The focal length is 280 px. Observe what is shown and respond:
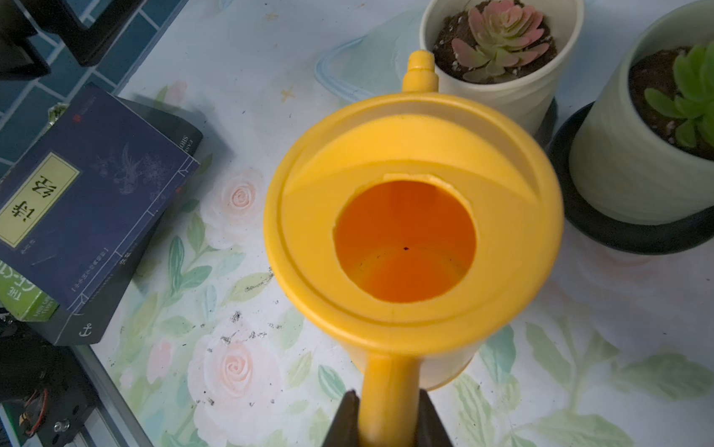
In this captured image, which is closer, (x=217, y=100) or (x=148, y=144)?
(x=148, y=144)

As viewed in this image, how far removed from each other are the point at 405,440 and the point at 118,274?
0.417 meters

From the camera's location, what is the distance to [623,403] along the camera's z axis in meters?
0.186

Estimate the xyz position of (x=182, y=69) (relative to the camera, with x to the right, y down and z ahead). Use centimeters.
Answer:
(-26.2, -21.6, 46.3)

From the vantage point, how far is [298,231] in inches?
3.29

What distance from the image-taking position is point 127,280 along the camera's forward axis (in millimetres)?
368

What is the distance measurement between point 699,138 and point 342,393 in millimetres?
305

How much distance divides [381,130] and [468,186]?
3.4 centimetres

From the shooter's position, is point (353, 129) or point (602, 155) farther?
point (602, 155)

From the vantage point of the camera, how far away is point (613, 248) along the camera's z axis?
213mm

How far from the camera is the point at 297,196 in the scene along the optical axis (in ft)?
0.297

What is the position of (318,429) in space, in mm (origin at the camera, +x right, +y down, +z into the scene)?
(-34, 173, 249)

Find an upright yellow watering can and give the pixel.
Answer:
[411,222]

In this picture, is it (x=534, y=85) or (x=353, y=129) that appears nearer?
(x=353, y=129)

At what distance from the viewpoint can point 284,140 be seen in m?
0.360

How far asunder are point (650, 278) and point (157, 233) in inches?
20.29

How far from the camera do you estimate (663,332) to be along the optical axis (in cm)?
19.1

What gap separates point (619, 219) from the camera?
0.210 metres
